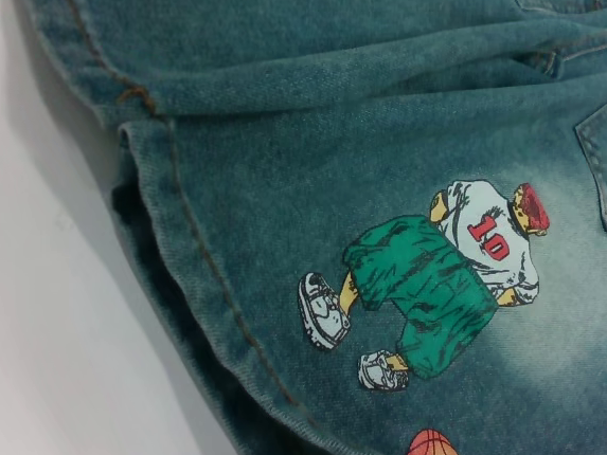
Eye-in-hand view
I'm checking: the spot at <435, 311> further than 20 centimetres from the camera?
yes

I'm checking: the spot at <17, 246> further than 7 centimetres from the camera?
yes

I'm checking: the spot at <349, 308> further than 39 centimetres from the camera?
no

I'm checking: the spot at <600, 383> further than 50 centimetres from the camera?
no

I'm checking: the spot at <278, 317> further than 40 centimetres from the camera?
no

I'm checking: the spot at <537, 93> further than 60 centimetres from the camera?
no

